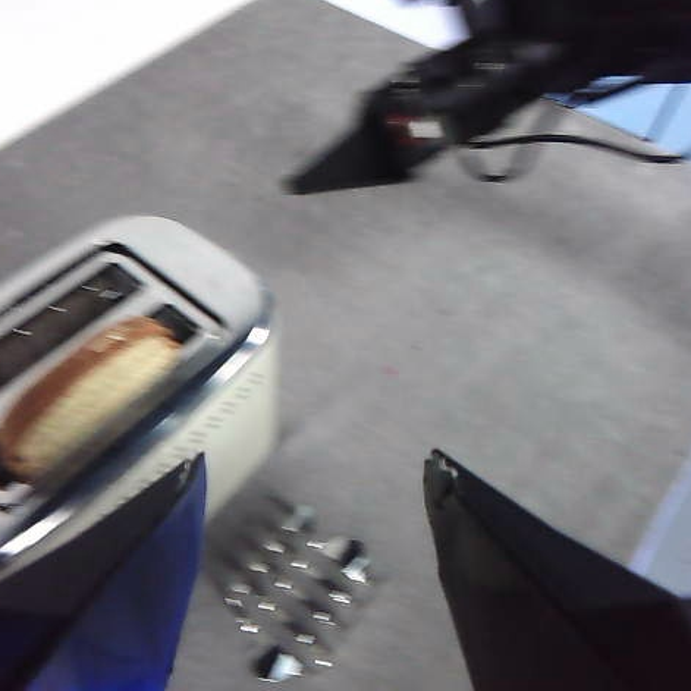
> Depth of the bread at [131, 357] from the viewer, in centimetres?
about 37.0 cm
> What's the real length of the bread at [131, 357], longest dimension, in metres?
about 0.112 m
